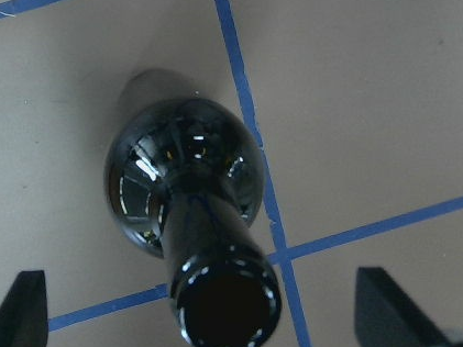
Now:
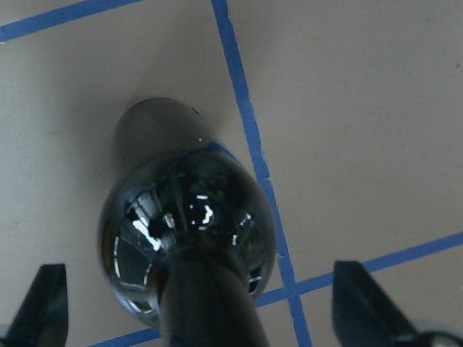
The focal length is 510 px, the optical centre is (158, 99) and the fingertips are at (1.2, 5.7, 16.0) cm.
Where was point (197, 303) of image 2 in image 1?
[193, 218]
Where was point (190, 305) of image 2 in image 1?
[187, 220]
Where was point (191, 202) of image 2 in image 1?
[189, 142]
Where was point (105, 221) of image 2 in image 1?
[110, 165]
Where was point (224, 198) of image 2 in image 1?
[219, 140]
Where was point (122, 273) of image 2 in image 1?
[128, 209]
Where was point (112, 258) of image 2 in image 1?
[119, 197]
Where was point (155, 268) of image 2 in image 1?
[154, 196]
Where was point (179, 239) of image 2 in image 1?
[176, 167]
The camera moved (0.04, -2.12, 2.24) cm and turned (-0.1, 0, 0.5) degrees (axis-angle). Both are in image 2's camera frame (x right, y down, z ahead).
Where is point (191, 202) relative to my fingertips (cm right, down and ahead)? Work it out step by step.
Same point in image 1: (189, 142)
Lens distortion: small
With the camera's turn undone = (189, 142) rotated by (0.1, 0, -0.5) degrees = (189, 141)
Parallax in y = 141 - 202 = -61 px
Pixels from centre = 141 - 99 = 42 px
Depth = (focal length * move down - pixels from centre * move ahead) / parallax = (510 * (-2.12) - 42 * 2.24) / (-61) = (-1081.2 - 94.08) / (-61) = -1175.28 / (-61) = 19.3 cm
Right of the camera = (x - centre x) * depth / focal length = (191 - 158) * 19.3 / 510 = 1.2 cm
Down from the camera = (y - centre y) * depth / focal length = (202 - 99) * 19.3 / 510 = 3.9 cm
From the fingertips = (right, down, depth) - fingertips = (1.2, 3.9, 19.3) - (1.2, 5.7, 16.0) = (0.0, -1.8, 3.3) cm
Between the fingers? no
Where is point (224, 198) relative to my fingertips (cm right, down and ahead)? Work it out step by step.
Same point in image 1: (219, 140)
Lens distortion: small
With the camera's turn undone = (219, 140) rotated by (0.1, 0, -0.5) degrees = (219, 139)
Parallax in y = 139 - 198 = -59 px
Pixels from centre = 139 - 99 = 40 px
Depth = (focal length * move down - pixels from centre * move ahead) / parallax = (510 * (-2.12) - 40 * 2.24) / (-59) = (-1081.2 - 89.6) / (-59) = -1170.8 / (-59) = 19.8 cm
Right of the camera = (x - centre x) * depth / focal length = (224 - 158) * 19.8 / 510 = 2.6 cm
Down from the camera = (y - centre y) * depth / focal length = (198 - 99) * 19.8 / 510 = 3.8 cm
From the fingertips = (right, down, depth) - fingertips = (2.6, 3.8, 19.8) - (1.2, 5.7, 16.0) = (1.4, -1.9, 3.8) cm
Between the fingers? no
